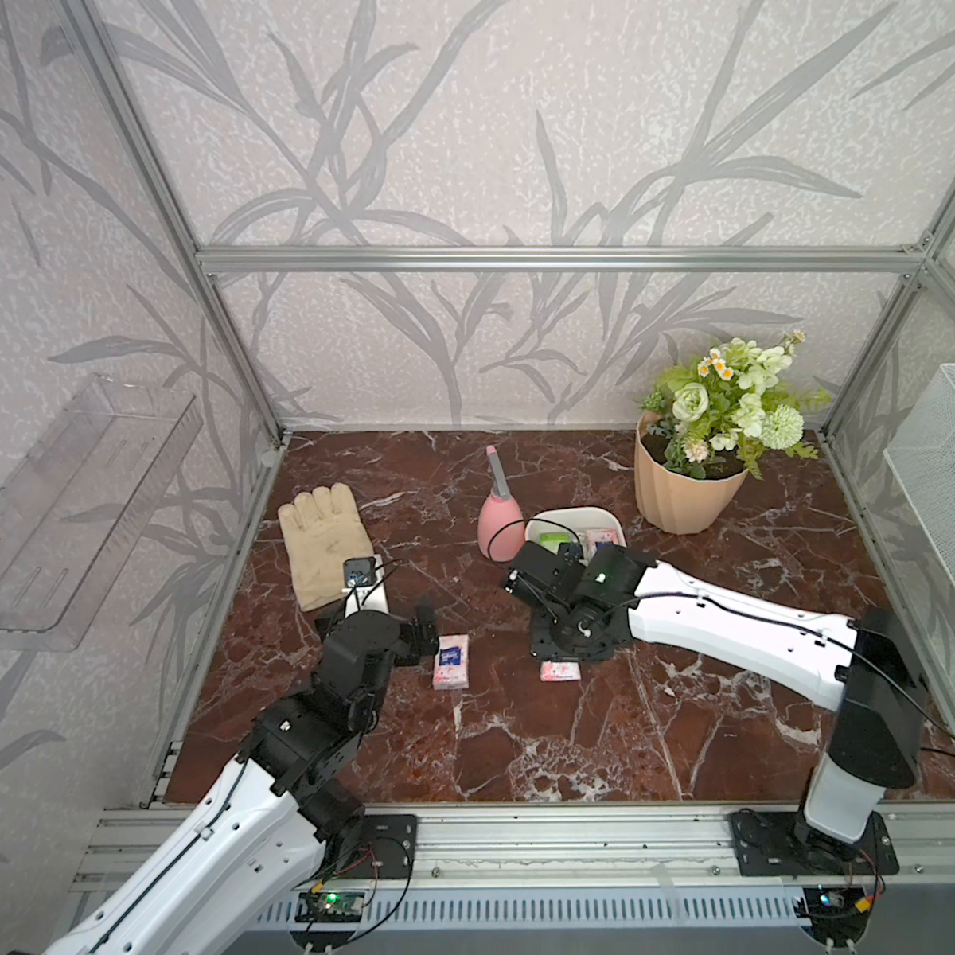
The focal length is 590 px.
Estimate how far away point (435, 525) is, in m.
1.079
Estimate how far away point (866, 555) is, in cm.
104.1
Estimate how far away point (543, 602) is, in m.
0.607
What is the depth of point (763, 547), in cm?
105.3
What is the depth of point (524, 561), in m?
0.615
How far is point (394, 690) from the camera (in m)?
0.880
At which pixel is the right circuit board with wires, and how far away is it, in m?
(835, 914), 0.723 m
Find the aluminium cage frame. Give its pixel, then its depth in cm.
(500, 851), 75.7 cm
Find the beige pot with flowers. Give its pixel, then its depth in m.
(688, 475), 0.924 m
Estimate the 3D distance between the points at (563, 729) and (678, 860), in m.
0.213
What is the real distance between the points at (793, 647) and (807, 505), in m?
0.717
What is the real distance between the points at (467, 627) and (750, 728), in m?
0.450
